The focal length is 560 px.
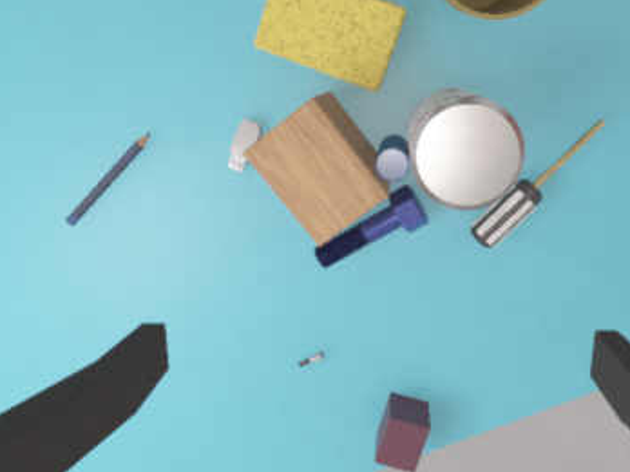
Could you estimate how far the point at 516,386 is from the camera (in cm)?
47.7

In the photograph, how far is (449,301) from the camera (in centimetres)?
46.4

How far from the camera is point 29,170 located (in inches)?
19.13

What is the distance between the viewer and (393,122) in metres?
0.428

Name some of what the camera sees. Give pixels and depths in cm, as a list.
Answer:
- sponge (330, 26): 38.8 cm
- bolt (375, 226): 42.9 cm
- plug (241, 141): 44.2 cm
- screwdriver (520, 199): 40.7 cm
- cylinder (393, 158): 36.3 cm
- block (321, 167): 35.7 cm

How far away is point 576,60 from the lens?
1.289ft

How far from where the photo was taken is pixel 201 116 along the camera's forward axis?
0.450 metres

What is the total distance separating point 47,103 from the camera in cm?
46.7

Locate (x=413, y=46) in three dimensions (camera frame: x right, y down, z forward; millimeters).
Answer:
(75, -143, 409)

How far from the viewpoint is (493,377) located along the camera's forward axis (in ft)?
1.569
